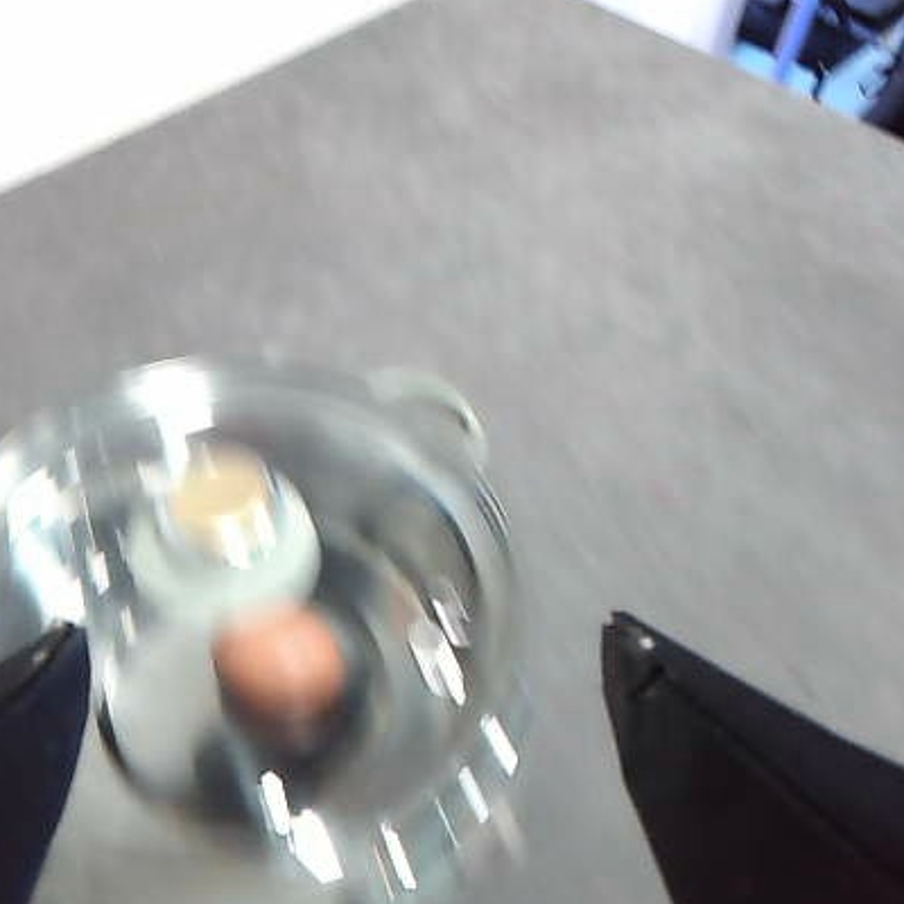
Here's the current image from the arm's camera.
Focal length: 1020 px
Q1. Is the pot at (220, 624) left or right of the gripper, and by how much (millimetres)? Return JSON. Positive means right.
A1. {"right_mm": -45}

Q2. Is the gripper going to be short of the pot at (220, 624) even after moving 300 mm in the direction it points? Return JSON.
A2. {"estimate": false}

